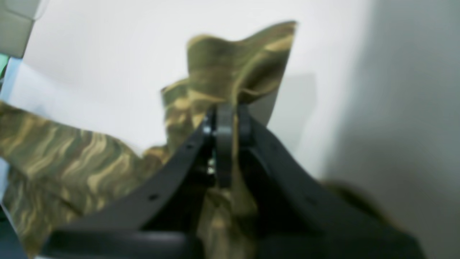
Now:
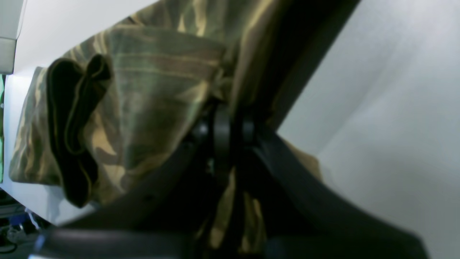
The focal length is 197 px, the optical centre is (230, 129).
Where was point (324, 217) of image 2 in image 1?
on the gripper
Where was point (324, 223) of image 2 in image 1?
on the gripper
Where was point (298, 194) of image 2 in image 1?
on the gripper
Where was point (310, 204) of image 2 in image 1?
on the gripper
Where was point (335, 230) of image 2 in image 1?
on the gripper
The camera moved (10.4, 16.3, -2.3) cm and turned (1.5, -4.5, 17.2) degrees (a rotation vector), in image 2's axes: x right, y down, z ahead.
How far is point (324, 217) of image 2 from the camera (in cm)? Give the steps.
In image 1: it moves with the camera, so can't triangulate
Estimated depth ≈ 5.0 cm
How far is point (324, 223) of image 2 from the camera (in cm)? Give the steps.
In image 1: it moves with the camera, so can't triangulate
Estimated depth ≈ 4.9 cm
